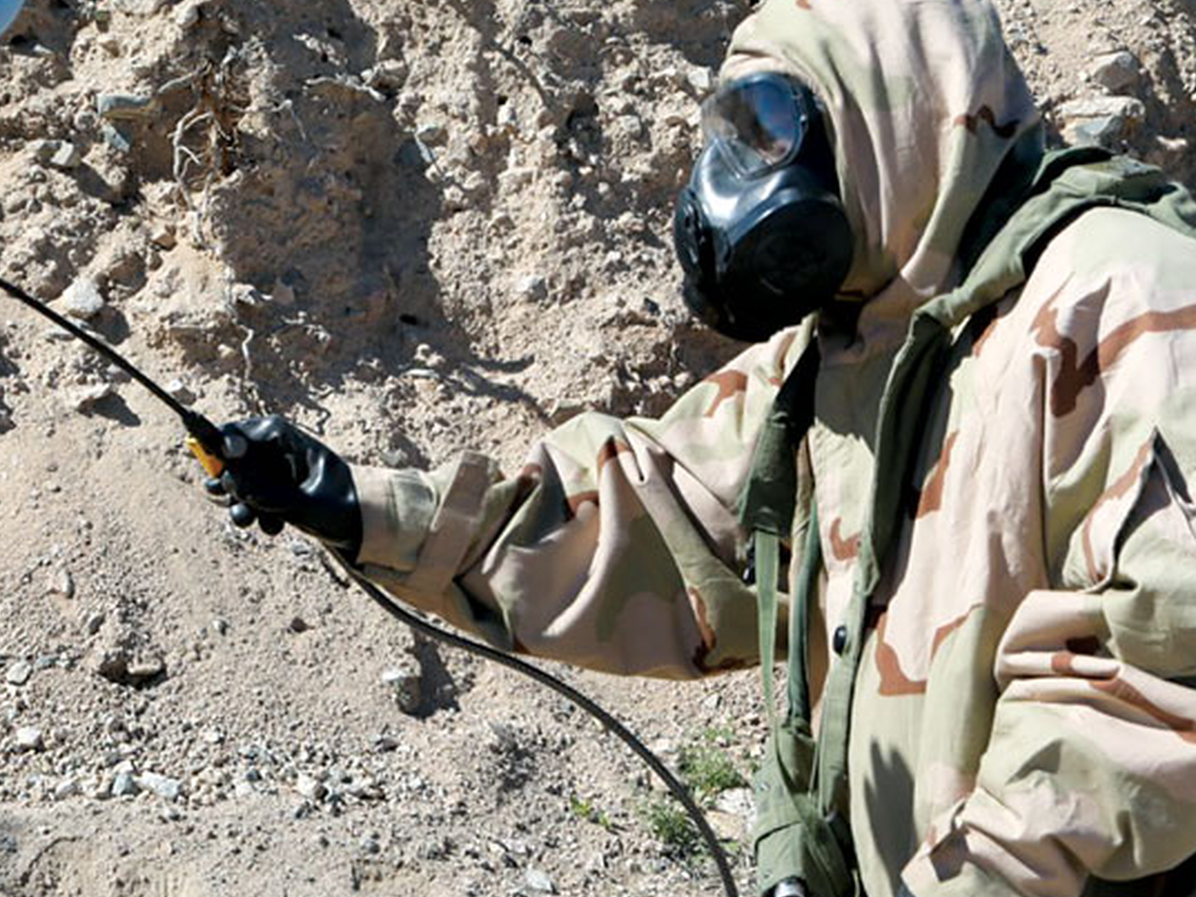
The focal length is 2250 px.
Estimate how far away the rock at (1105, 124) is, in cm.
815.6
